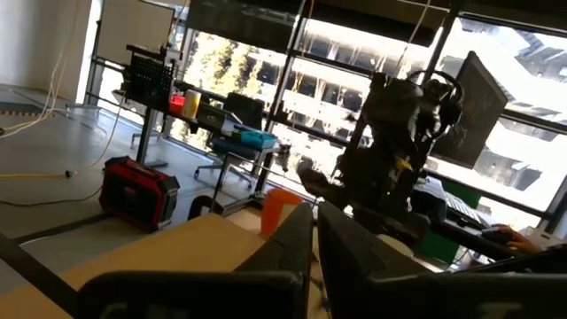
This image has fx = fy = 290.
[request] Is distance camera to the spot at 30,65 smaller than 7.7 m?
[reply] yes
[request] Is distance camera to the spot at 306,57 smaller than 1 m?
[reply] no
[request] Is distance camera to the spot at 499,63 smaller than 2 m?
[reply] no
